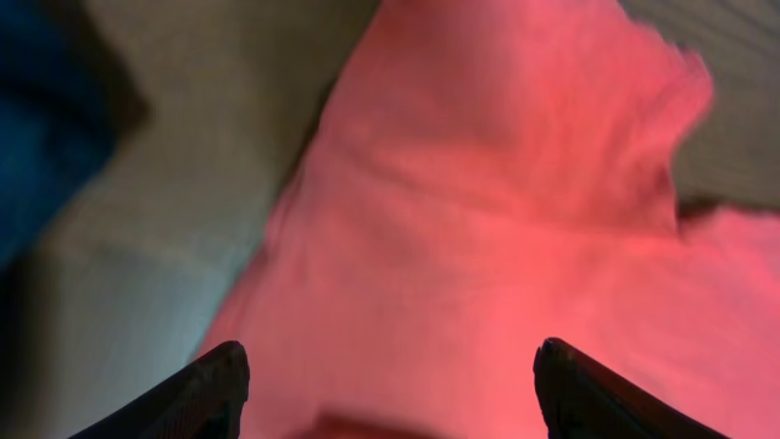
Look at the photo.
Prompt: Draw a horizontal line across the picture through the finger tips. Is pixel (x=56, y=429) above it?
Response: No.

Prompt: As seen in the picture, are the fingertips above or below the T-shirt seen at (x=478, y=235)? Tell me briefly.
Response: The fingertips appear below the T-shirt seen at (x=478, y=235) in the picture.

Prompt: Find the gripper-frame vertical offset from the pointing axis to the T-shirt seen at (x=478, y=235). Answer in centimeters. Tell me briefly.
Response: Move 3.7cm down.

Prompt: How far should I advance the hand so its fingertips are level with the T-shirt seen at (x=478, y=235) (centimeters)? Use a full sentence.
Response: The gripper's remaining advance to be level with the T-shirt is 13.2cm.

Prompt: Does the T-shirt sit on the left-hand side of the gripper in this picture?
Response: No.

